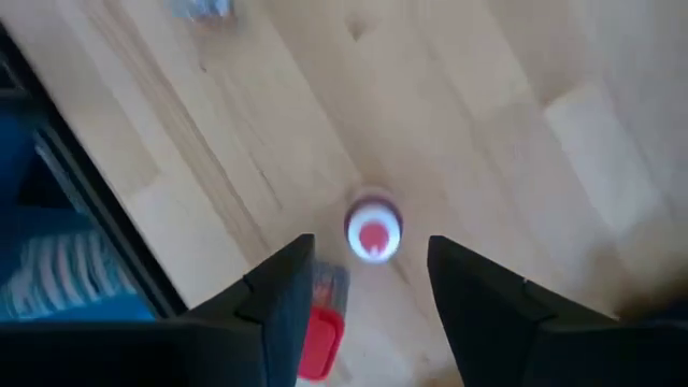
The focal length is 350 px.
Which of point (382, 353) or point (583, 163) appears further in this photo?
point (382, 353)

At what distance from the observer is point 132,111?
28.4 cm

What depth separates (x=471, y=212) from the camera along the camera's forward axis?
27.3 cm

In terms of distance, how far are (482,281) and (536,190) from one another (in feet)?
0.75

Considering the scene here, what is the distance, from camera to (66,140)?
29.1cm

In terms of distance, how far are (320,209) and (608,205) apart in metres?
0.22

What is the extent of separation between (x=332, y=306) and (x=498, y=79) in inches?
7.94

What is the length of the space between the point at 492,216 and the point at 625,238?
0.10 m

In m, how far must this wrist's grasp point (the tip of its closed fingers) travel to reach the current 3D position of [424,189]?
0.17

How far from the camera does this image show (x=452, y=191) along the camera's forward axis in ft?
0.89

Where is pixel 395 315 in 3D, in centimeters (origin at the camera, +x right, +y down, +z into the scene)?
(4.4, 10.3, 28.9)

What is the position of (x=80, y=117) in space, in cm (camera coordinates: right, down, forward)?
(-21.8, -6.1, 28.9)

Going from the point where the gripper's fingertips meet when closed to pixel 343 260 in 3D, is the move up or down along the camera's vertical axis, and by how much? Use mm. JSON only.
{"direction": "down", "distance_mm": 38}

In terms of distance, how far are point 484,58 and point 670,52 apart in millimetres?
128

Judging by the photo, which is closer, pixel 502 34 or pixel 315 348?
pixel 315 348

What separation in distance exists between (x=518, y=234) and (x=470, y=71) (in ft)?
0.43

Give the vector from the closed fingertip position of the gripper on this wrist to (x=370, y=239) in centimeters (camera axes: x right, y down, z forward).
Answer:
(0.4, 0.6, 7.0)

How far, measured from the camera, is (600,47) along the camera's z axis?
0.25 meters

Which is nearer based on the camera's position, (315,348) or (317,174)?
(315,348)

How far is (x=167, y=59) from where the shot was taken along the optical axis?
27.7cm

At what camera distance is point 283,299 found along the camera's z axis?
0.07 metres

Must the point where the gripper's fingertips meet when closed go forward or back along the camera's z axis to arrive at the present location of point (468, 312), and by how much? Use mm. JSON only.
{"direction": "back", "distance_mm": 29}

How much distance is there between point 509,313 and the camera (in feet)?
0.21

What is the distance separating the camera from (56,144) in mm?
290

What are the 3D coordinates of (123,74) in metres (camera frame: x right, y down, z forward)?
(-0.177, -0.094, 0.281)
